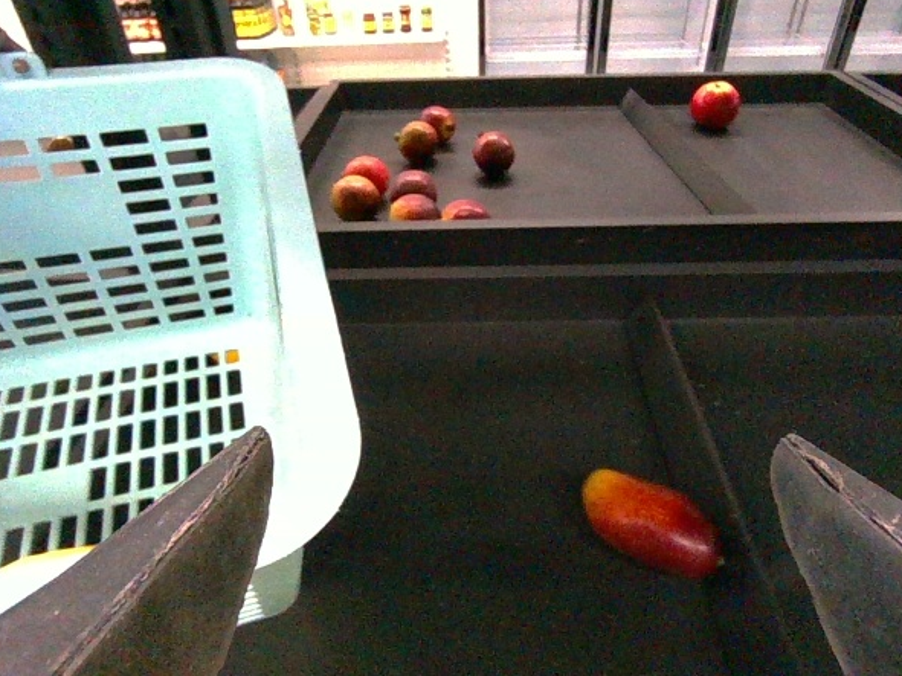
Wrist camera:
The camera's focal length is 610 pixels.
Input: How far ahead along the tool axis is the red-orange long fruit from the TCP? Tell me briefly.
Output: Still 26.3 cm.
Input: Looking down from my wrist, is the basket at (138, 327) off to my left?
Output: yep
Input: Is it a move to the right to line the TCP up with the red-orange long fruit?
Output: yep
Input: If I'm looking through this camera, how far away is the basket? Tell me briefly.
Output: I'd say 42.5 cm.
Input: In the hand cam, gripper up or down to aim squarely at the red-orange long fruit? Tell me briefly.
Output: Needs to go down.
